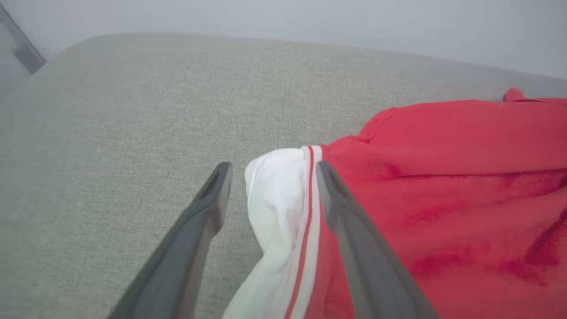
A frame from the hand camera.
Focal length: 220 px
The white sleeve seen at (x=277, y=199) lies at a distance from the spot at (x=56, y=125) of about 256 mm.
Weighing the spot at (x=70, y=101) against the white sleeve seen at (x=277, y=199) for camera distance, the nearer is the white sleeve seen at (x=277, y=199).
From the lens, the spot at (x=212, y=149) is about 209 mm away.
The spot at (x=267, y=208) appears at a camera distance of 155 mm.
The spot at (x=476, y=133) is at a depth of 208 mm.
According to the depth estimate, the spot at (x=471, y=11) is 459 mm from the camera.
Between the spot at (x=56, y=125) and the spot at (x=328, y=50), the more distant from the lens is the spot at (x=328, y=50).
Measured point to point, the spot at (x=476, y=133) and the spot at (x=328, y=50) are 233 mm apart.
